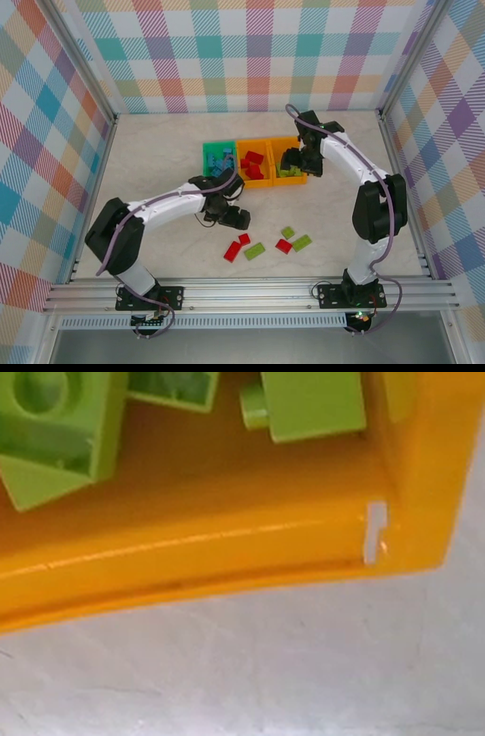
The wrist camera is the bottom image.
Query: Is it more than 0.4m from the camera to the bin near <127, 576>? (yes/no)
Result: No
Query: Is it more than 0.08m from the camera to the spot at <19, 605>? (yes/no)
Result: Yes
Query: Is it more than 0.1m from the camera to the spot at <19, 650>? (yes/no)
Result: Yes
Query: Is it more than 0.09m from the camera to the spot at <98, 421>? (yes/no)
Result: Yes
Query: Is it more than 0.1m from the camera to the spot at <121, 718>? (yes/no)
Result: Yes
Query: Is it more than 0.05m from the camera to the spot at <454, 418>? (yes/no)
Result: Yes
